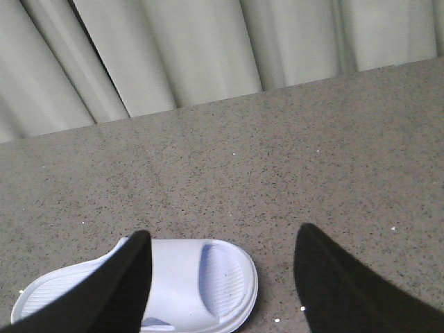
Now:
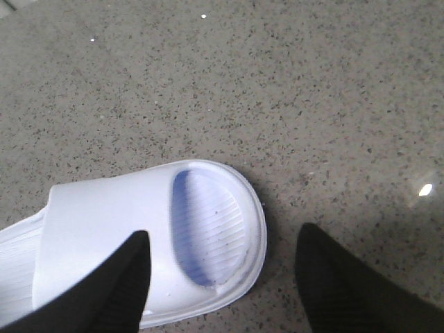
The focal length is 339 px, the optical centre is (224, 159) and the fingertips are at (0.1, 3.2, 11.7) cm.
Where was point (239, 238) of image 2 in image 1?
[239, 290]
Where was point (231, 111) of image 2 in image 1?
[244, 215]
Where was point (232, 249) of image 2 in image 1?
[233, 297]
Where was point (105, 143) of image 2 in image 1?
[150, 222]
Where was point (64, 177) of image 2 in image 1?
[115, 241]
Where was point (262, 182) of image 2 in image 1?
[258, 263]
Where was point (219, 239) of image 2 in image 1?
[225, 292]
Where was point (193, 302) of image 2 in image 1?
[204, 325]
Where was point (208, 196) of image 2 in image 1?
[222, 264]
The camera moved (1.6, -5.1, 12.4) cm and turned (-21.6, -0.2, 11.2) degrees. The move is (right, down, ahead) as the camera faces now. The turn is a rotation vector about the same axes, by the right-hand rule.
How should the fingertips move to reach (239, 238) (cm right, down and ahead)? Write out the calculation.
In image 1: (239, 290)
Lens distortion: small
Without the rotation = (239, 290) rotated by (21.6, 0.2, -11.2) degrees = (251, 152)
Disparity in y = 152 - 238 = -86 px
Pixels from centre = 152 - 159 = -7 px
Depth = (focal length * move down - pixels from centre * move ahead) / disparity = (339 * (-5.1) - (-7) * 12.4) / (-86) = (-1728.9 - (-86.8)) / (-86) = -1642.1 / (-86) = 19.1 cm
Right of the camera = (x - centre x) * depth / focal length = (239 - 224) * 19.1 / 339 = 0.8 cm
Down from the camera = (y - centre y) * depth / focal length = (238 - 159) * 19.1 / 339 = 4.5 cm
From the fingertips = (right, down, depth) - fingertips = (0.8, 4.5, 19.1) - (0.1, 3.2, 11.7) = (0.7, 1.3, 7.4) cm
Is that point where the fingertips would close? no
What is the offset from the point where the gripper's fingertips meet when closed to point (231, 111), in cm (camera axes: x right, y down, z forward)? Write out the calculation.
In image 1: (244, 215)
Lens distortion: small
Without the rotation = (244, 215) rotated by (21.6, 0.2, -11.2) degrees = (243, 81)
Disparity in y = 81 - 111 = -30 px
Pixels from centre = 81 - 159 = -78 px
Depth = (focal length * move down - pixels from centre * move ahead) / disparity = (339 * (-5.1) - (-78) * 12.4) / (-30) = (-1728.9 - (-967.2)) / (-30) = -761.7 / (-30) = 25.4 cm
Right of the camera = (x - centre x) * depth / focal length = (231 - 224) * 25.4 / 339 = 0.5 cm
Down from the camera = (y - centre y) * depth / focal length = (111 - 159) * 25.4 / 339 = -3.6 cm
From the fingertips = (right, down, depth) - fingertips = (0.5, -3.6, 25.4) - (0.1, 3.2, 11.7) = (0.4, -6.8, 13.7) cm
Is that point where the fingertips would close? no
